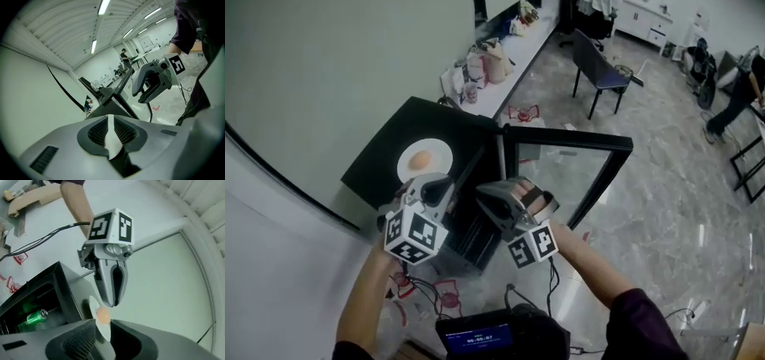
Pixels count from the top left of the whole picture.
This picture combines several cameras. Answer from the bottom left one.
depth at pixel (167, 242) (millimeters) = 981
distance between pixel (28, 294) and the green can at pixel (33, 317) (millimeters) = 239
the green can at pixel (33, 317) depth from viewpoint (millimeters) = 233
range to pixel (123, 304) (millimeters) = 786
